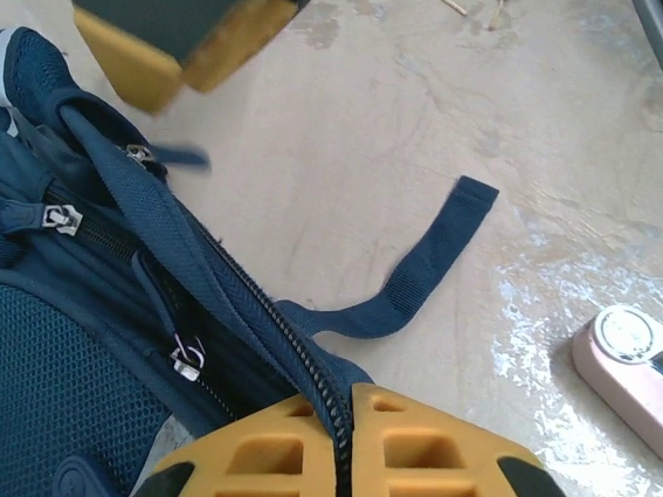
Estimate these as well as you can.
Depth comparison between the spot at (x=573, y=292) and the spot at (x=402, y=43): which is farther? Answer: spot at (x=402, y=43)
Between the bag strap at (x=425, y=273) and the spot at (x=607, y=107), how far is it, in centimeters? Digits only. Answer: 17.4
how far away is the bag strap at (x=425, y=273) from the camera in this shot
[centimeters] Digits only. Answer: 24.4
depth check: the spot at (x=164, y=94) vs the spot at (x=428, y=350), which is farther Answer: spot at (x=428, y=350)
